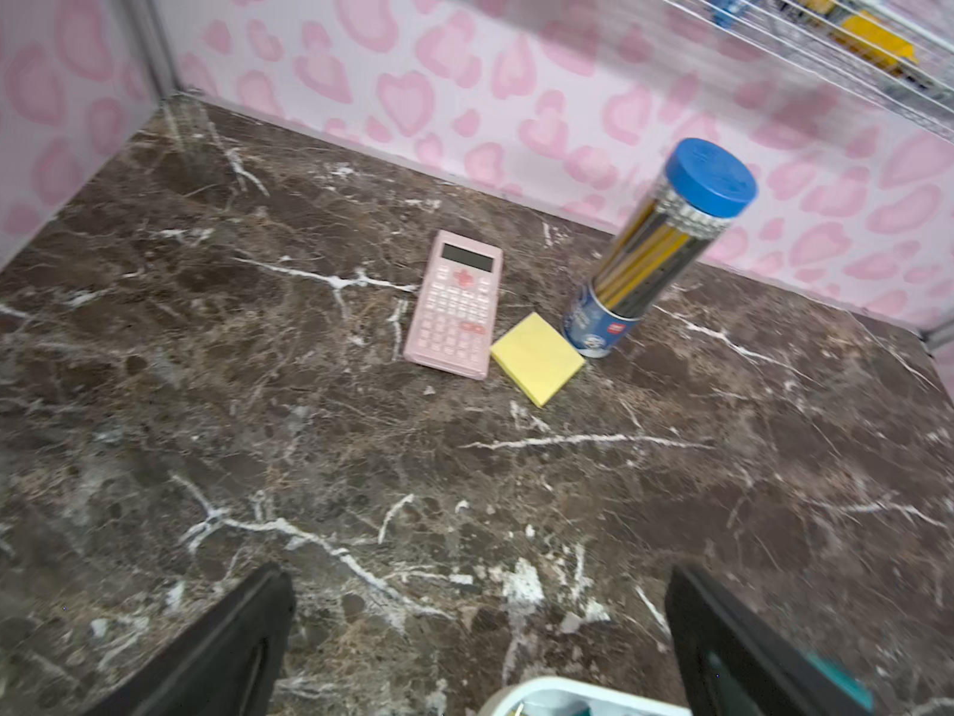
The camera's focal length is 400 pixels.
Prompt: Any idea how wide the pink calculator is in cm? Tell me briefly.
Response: 8.0 centimeters or so.

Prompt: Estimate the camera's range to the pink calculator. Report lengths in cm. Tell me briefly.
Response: Looks like 40.5 centimeters.

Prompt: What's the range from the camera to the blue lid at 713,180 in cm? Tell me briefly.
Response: Roughly 28.4 centimeters.

